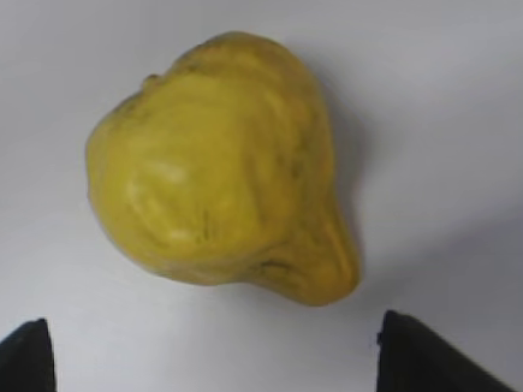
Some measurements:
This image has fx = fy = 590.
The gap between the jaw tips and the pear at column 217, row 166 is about 4.2 centimeters.
